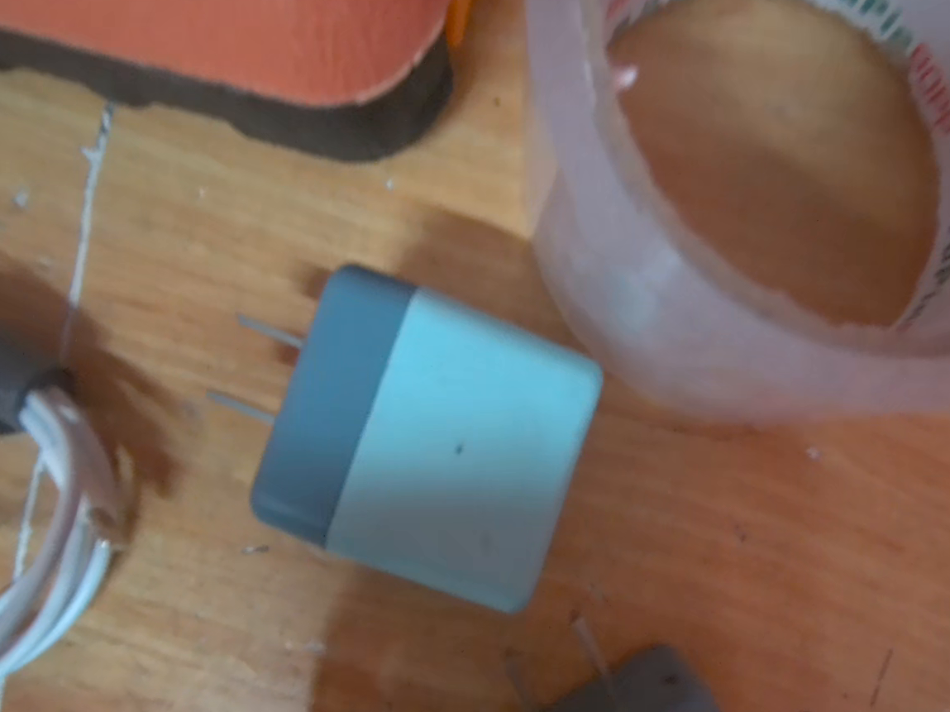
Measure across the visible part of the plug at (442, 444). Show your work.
Actual size ~ 4.6 cm
Edge pixels: (288, 386), (566, 491)
Size in the image = sqrt((566 - 288)**2 + (491 - 386)**2) = 297 px
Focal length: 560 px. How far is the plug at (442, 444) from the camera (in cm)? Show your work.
Depth = focal length * actual size / size in the image = 560 * 4.6 / 297 = 8.7 cm
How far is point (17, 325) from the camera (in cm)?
11.1
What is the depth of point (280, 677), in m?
0.11
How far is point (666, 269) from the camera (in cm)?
7.3
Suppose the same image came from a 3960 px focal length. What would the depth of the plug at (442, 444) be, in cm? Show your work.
Depth = focal length * actual size / size in the image = 3960 * 4.6 / 297 = 61.3 cm
